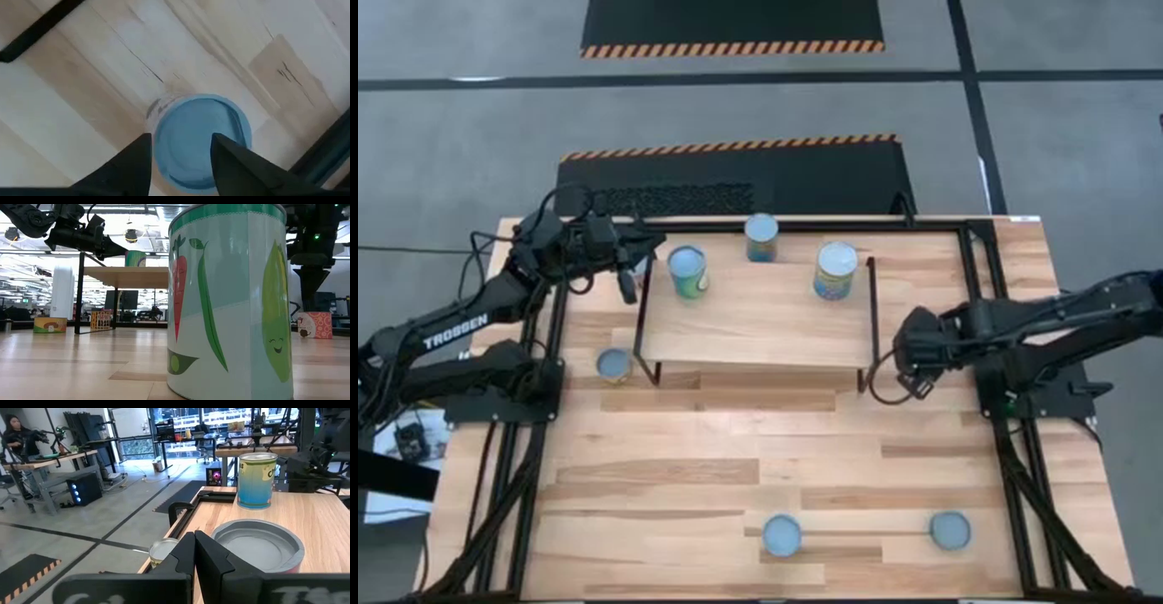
> Are the gripper fingertips closer than 0.08m to the blue-topped can at (x=200, y=142)? Answer yes or no.
Yes.
